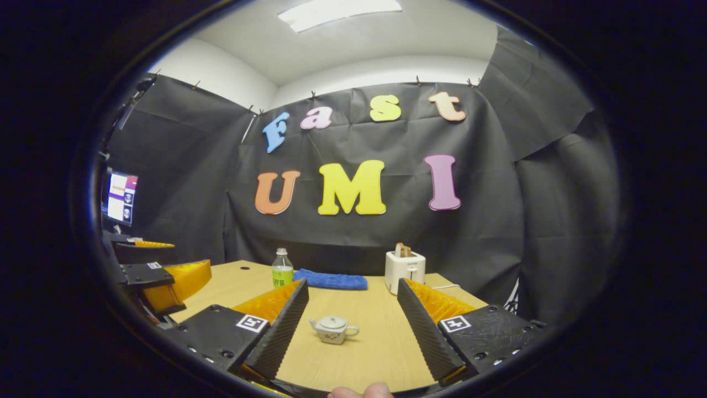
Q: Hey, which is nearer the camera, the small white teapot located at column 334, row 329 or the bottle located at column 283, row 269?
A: The small white teapot.
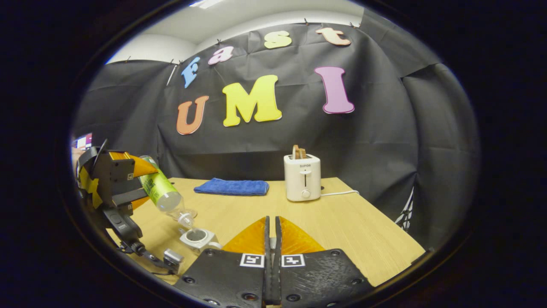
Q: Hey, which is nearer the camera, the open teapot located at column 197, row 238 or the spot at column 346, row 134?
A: The open teapot located at column 197, row 238.
